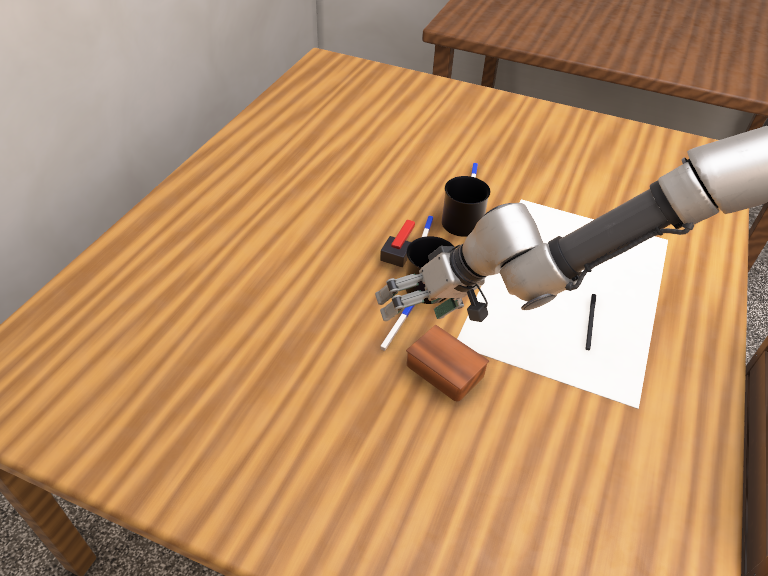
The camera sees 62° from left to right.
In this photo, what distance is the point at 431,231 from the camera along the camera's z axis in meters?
1.516

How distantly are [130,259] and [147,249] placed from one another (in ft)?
0.146

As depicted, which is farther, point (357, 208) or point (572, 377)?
point (357, 208)

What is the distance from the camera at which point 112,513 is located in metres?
1.016

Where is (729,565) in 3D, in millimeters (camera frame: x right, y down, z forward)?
(533, 428, 987)

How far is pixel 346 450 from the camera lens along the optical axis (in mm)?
1103

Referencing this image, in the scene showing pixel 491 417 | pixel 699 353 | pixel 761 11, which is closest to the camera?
pixel 491 417

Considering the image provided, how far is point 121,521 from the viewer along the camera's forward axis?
3.333 feet

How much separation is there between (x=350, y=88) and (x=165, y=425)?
48.88 inches

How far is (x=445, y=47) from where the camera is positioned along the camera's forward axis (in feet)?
7.547

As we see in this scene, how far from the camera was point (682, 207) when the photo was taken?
768mm

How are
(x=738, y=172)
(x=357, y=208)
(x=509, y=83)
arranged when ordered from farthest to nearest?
(x=509, y=83) → (x=357, y=208) → (x=738, y=172)

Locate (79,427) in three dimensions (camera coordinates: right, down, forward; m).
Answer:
(-0.531, 0.243, 1.117)

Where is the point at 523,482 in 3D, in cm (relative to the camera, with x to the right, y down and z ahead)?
(23.4, 32.6, 107.2)

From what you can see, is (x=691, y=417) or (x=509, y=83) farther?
(x=509, y=83)

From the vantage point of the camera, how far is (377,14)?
3.407 m

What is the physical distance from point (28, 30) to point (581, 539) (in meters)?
2.006

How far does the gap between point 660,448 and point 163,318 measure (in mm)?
975

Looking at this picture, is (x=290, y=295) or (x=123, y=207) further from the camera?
(x=123, y=207)

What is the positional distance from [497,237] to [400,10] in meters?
2.803

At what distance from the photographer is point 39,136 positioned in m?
2.056

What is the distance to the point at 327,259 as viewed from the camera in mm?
1436

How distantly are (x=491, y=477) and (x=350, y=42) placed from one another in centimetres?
304.3
